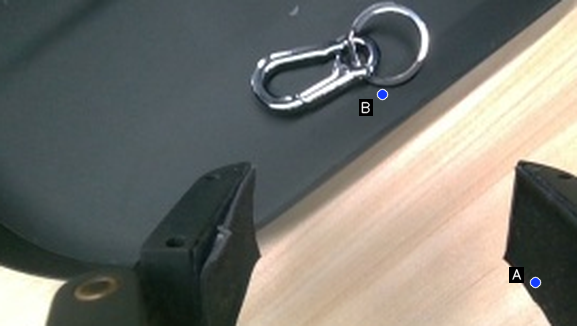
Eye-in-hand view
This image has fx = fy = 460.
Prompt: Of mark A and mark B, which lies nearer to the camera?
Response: mark A

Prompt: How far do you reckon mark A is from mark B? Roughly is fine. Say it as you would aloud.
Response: ten centimetres

